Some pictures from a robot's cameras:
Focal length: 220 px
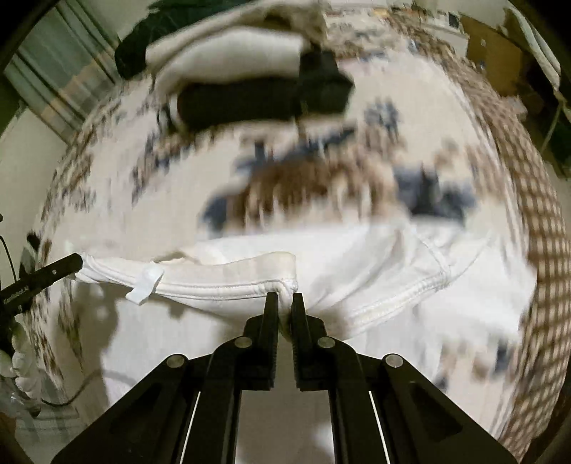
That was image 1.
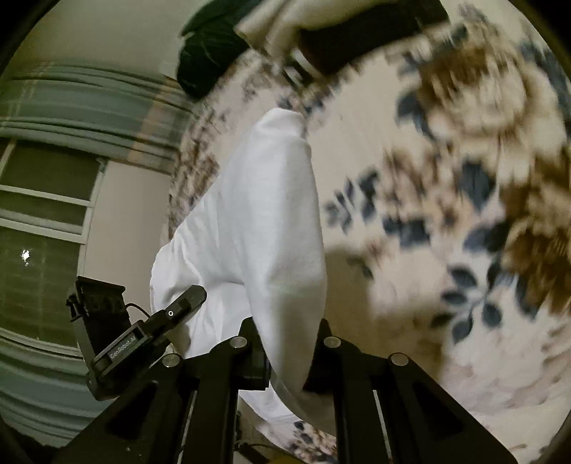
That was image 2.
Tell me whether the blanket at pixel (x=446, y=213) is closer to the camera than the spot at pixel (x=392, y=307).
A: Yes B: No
A
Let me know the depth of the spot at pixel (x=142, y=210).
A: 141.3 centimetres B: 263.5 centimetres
A
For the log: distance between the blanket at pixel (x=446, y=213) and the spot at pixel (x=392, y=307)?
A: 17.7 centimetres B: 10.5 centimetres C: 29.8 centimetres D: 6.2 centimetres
B
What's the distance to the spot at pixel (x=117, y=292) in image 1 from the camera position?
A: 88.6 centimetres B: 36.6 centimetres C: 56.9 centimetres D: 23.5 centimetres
D
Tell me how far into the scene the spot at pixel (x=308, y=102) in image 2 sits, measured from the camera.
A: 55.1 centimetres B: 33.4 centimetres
B
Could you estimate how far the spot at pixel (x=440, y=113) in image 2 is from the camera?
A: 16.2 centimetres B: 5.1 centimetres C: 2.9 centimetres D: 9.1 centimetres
A
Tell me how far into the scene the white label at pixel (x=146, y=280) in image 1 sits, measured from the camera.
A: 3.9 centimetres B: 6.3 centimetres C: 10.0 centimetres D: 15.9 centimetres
D
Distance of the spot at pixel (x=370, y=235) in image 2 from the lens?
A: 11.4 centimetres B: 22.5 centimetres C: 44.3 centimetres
B
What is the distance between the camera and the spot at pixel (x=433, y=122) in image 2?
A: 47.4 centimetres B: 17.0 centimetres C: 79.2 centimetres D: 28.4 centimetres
B
